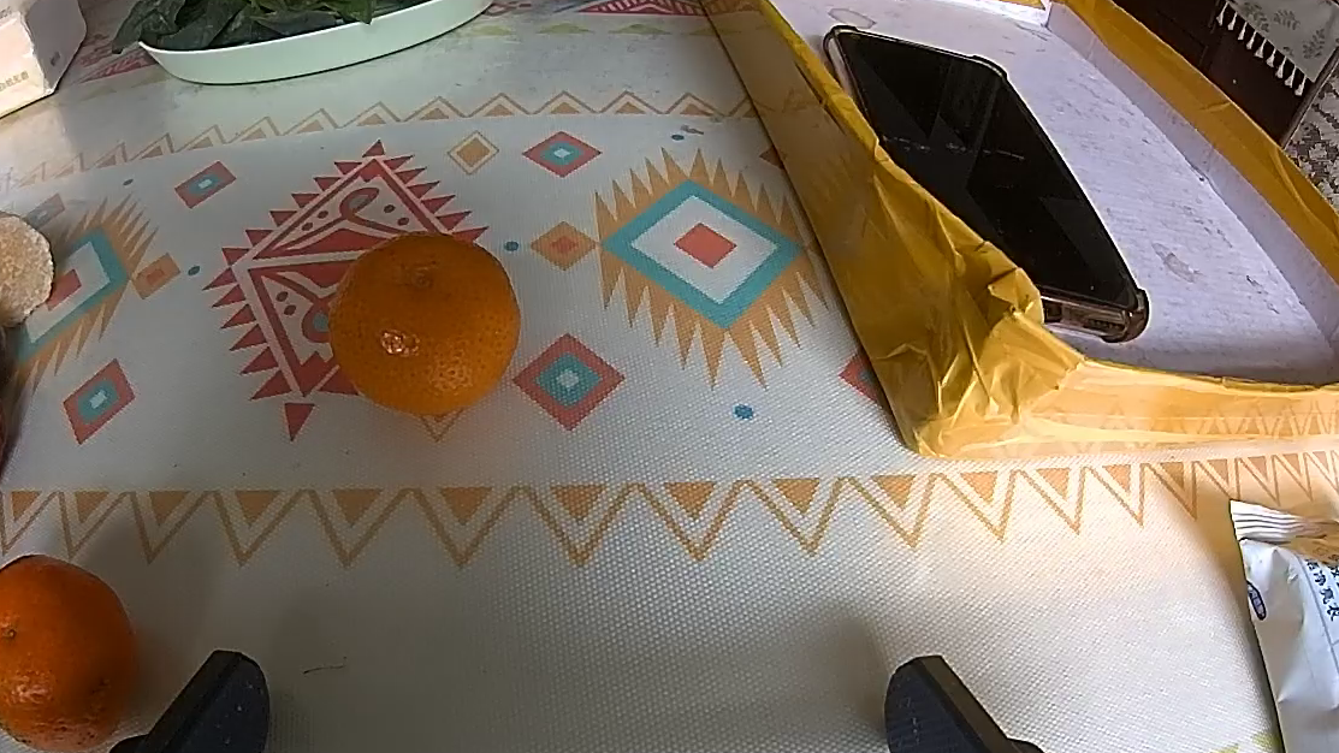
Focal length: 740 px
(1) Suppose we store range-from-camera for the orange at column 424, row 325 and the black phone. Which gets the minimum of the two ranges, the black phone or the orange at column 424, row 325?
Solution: the orange
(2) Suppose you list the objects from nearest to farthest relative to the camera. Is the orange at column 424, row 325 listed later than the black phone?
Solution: no
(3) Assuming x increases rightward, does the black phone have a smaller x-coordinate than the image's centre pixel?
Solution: no
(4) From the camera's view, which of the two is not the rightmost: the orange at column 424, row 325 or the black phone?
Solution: the orange
